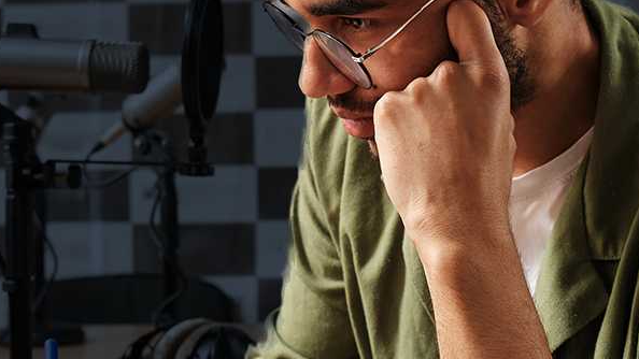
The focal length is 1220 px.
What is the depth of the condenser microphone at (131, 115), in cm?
177.0
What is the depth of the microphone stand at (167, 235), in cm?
212.3
